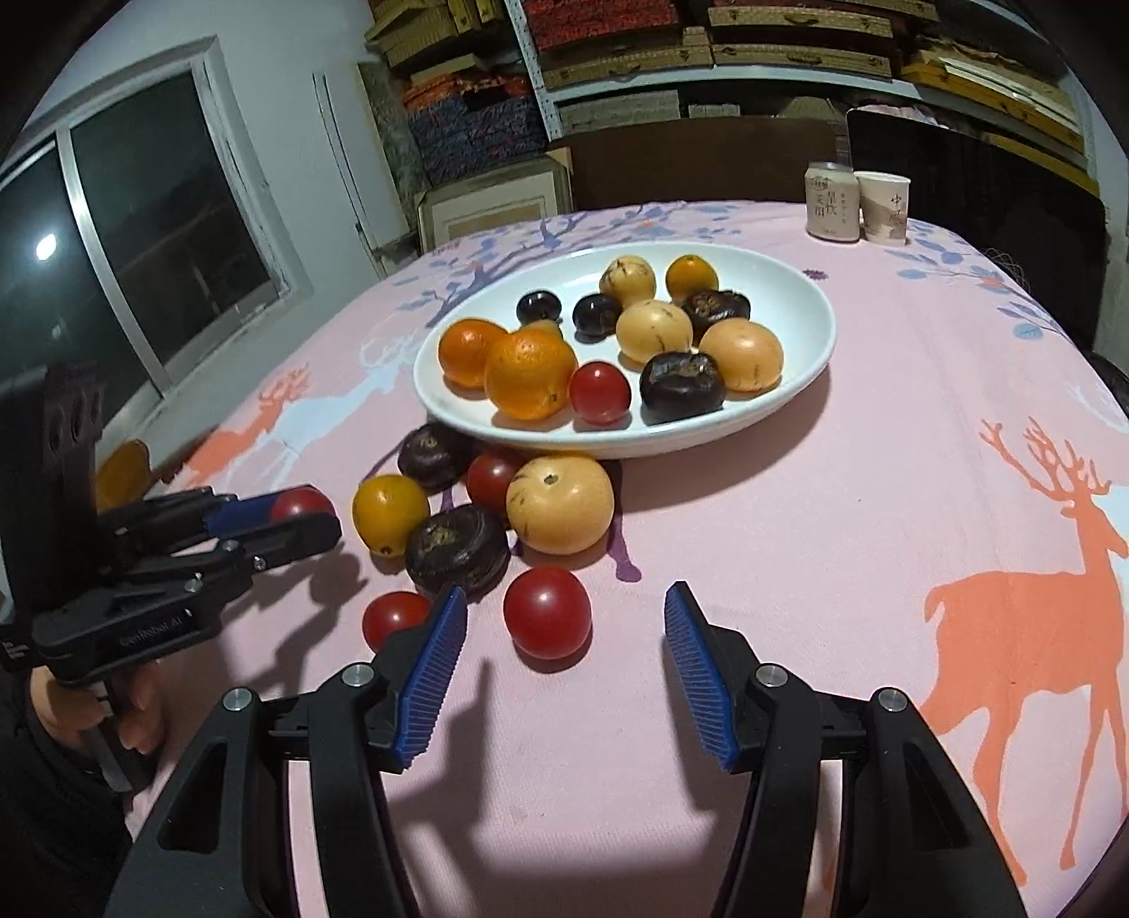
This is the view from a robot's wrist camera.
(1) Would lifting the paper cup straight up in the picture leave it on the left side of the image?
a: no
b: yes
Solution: a
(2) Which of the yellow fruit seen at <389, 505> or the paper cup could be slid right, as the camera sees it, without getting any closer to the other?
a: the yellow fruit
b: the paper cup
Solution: b
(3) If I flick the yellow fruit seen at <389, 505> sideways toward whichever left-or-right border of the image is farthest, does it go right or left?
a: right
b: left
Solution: a
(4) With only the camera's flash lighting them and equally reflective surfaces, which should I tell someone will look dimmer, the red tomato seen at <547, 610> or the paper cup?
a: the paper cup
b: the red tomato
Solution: a
